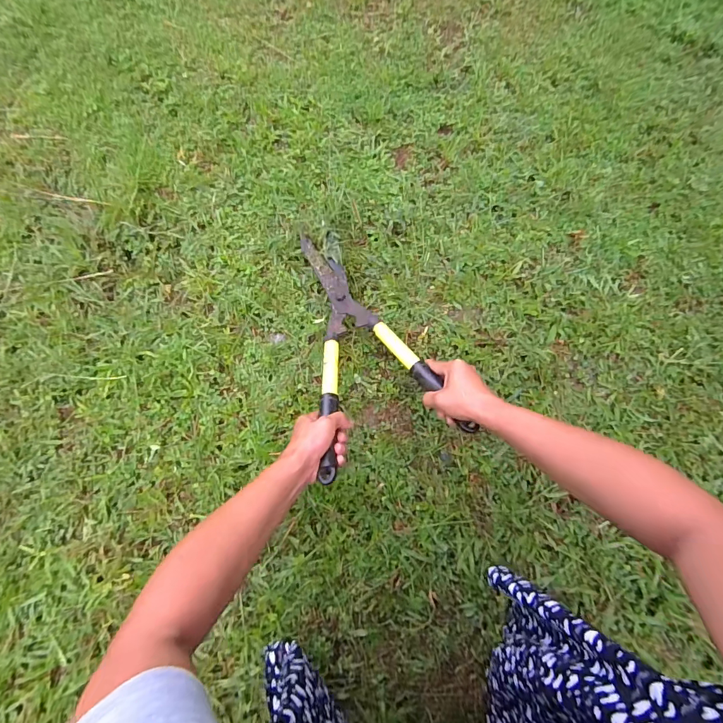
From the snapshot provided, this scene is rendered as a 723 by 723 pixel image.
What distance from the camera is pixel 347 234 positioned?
847 millimetres

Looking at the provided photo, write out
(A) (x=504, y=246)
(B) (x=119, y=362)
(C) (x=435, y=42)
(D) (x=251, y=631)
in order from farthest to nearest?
(C) (x=435, y=42) > (A) (x=504, y=246) > (B) (x=119, y=362) > (D) (x=251, y=631)

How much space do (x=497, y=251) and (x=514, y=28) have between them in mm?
832

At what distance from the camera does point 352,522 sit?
0.626 metres

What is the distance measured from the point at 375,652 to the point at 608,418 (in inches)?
20.78

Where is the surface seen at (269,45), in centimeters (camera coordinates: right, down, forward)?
(-24.6, -84.4, 108.2)

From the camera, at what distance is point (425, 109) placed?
1.024 metres

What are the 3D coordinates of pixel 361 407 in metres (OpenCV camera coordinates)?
(0.001, 0.081, 0.703)

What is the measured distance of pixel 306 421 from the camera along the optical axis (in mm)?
564

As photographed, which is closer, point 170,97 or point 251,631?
point 251,631

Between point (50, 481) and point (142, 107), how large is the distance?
0.879 m

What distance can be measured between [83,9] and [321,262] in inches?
42.95

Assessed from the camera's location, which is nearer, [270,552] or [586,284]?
[270,552]

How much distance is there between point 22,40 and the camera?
1064 millimetres

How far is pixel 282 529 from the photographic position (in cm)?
62.3

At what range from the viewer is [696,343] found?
0.758 m

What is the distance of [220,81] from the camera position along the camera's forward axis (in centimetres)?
101.3

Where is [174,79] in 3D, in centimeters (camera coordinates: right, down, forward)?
(-46.9, -70.4, 101.2)

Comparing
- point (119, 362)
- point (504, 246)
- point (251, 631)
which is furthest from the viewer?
point (504, 246)

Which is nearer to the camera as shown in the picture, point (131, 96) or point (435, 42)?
point (131, 96)

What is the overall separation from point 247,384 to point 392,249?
0.400 m

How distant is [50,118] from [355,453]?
1.097 m

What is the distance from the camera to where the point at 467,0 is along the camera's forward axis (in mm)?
1218
